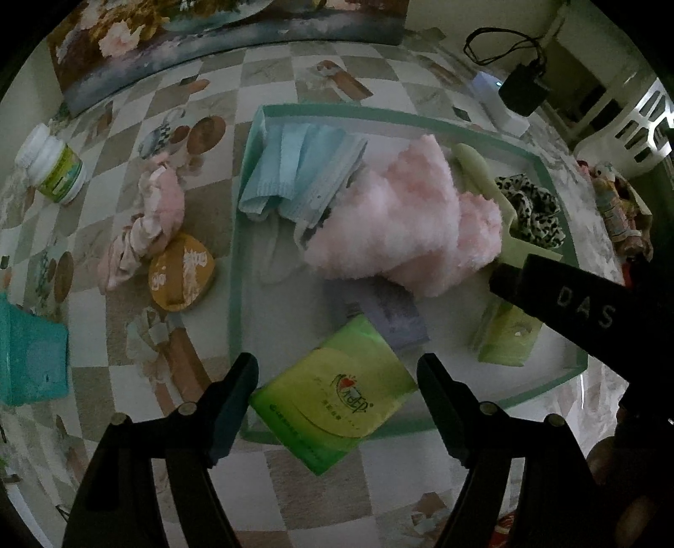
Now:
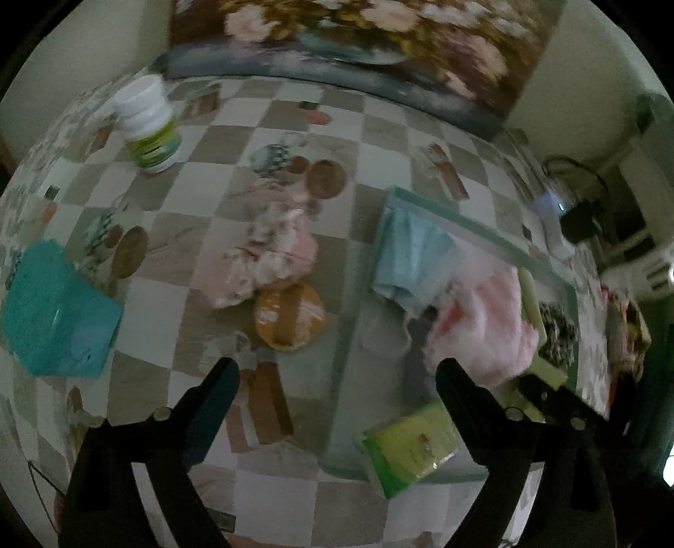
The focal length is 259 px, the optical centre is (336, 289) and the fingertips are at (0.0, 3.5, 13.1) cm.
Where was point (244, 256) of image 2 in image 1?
[124, 231]
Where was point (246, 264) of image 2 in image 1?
[124, 238]
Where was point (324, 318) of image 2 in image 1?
[208, 263]
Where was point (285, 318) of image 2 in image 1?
[172, 276]
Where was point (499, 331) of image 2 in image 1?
[420, 206]
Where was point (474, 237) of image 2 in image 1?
[378, 124]
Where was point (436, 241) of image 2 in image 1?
[322, 140]
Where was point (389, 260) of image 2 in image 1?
[256, 175]
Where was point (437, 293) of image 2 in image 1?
[334, 191]
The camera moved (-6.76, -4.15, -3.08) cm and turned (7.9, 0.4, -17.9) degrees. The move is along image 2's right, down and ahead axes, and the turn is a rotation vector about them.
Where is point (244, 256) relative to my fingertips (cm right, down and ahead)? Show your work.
Match in image 1: (124, 231)
Lens distortion: too large to triangulate
Depth by eye ≈ 16.8 cm
Right of the camera ≈ -6.2 cm
Down from the camera ≈ -2.3 cm
From the fingertips = (right, down, depth) − fingertips = (-6.2, -2.3, 16.8) − (0.0, 3.5, 13.1) = (-6.2, -5.8, 3.7) cm
Between the fingers? no
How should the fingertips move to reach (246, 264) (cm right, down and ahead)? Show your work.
Match in image 1: (124, 238)
Lens distortion: too large to triangulate
Depth by eye ≈ 16.5 cm
Right of the camera ≈ -6.0 cm
Down from the camera ≈ -1.7 cm
From the fingertips = (right, down, depth) − fingertips = (-6.0, -1.7, 16.5) − (0.0, 3.5, 13.1) = (-6.0, -5.2, 3.4) cm
Between the fingers? no
